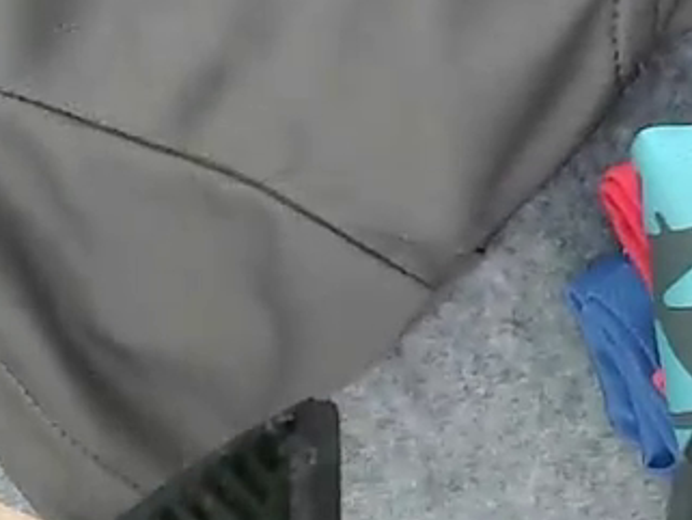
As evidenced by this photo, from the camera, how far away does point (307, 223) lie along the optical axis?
0.707 feet

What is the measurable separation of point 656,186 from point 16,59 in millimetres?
129

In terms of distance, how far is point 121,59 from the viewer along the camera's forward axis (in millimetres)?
202

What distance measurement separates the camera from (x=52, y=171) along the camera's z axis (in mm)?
211

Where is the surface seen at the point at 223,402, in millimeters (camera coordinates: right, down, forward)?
(-29, 34, 231)

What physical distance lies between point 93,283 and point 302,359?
0.164 feet

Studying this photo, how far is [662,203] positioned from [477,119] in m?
0.059

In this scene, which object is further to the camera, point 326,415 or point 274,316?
point 274,316

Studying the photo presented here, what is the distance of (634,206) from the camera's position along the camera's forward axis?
171mm

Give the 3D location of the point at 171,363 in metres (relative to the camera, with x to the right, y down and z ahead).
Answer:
(-0.040, 0.024, 0.227)

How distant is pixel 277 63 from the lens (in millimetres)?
203

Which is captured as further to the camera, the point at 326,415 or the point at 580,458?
the point at 580,458

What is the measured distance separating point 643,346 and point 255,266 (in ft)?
0.280

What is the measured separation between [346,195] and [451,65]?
1.41 inches

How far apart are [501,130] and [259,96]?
5.2 centimetres

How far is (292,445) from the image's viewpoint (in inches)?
4.84

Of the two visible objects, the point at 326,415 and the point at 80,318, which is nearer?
the point at 326,415

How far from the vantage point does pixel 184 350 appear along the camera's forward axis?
226mm

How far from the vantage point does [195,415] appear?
23.2 centimetres

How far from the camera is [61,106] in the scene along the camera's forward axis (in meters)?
0.206

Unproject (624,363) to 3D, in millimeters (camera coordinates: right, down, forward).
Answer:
(58, 22, 202)
